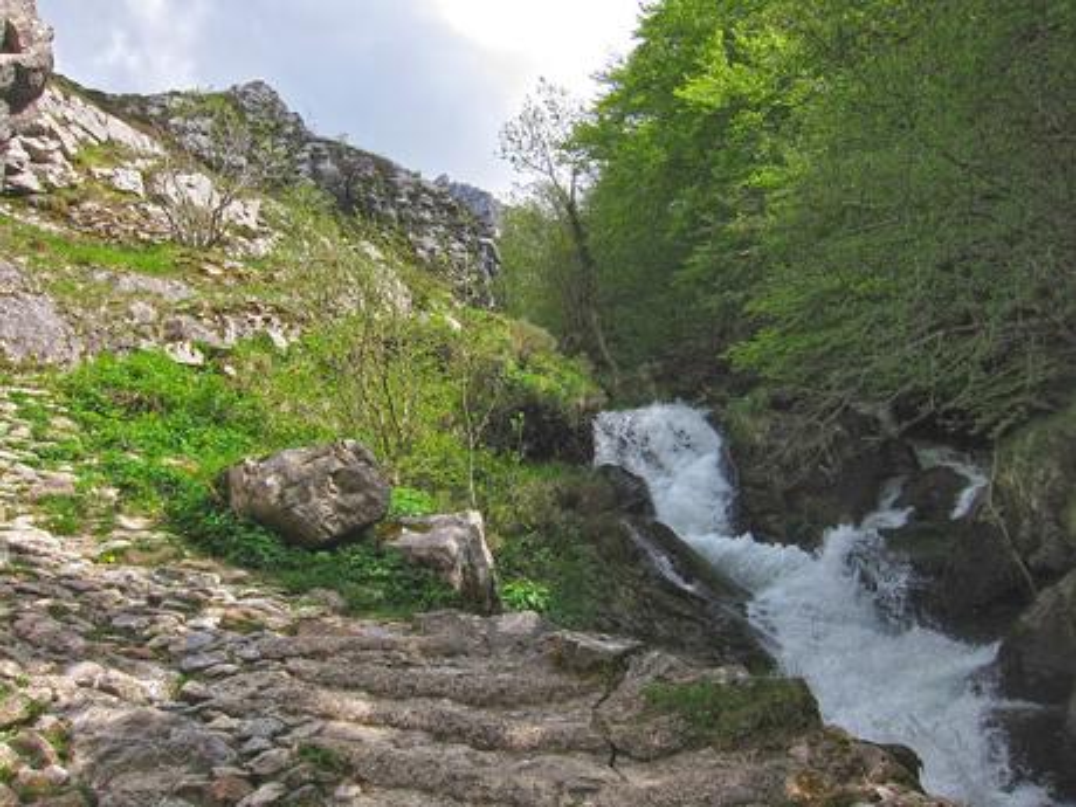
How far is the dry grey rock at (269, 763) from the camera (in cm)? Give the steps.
Endpoints: (249, 769), (290, 751)
Real size ≈ 24.8 cm
Apparent size = √((290 − 249)² + (769 − 751)²) = 45 px
Focal length ≈ 940 px
Depth = focal length × real size / apparent size = 940 × 24.8 / 45 = 518.0 cm
